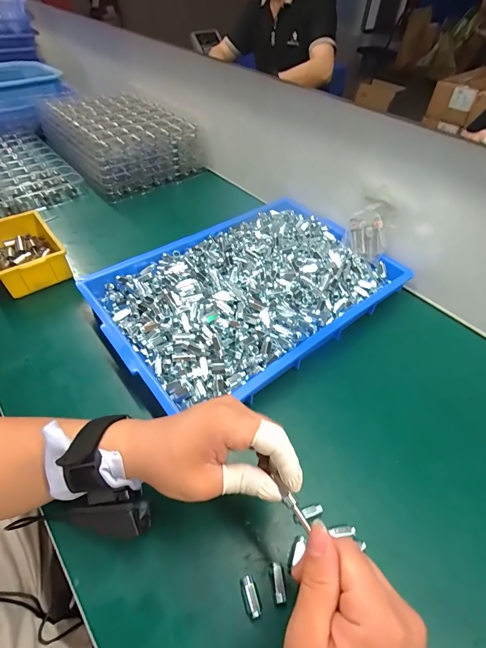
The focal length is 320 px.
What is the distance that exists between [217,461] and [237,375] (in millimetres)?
138

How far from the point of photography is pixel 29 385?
39.2 centimetres

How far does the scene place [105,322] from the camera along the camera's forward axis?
41.4 cm

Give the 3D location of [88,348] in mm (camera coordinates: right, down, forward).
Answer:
(-211, 33, 443)

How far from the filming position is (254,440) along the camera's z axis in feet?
0.77

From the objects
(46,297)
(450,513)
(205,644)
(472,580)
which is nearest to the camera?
(205,644)

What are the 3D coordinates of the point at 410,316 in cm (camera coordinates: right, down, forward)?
(25.6, -1.2, 49.5)

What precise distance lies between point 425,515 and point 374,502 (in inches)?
1.95

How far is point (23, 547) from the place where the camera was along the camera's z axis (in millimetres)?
435

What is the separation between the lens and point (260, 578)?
28.5 centimetres

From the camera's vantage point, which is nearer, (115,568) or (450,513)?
(115,568)

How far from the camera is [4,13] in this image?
905 millimetres

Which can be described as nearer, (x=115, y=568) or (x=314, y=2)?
(x=115, y=568)

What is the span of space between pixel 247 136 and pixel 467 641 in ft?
2.77

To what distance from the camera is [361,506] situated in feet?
1.05

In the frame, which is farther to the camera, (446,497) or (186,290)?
(186,290)

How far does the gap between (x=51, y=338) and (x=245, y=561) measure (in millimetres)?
371

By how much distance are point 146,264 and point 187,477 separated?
357mm

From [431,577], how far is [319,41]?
1.52m

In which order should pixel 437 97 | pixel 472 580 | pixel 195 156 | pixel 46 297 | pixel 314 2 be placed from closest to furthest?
pixel 472 580
pixel 46 297
pixel 195 156
pixel 314 2
pixel 437 97

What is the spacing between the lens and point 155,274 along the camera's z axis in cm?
47.2

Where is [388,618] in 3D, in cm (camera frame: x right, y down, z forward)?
(8.0, 16.2, 17.8)

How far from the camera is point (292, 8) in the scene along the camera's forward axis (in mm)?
1293
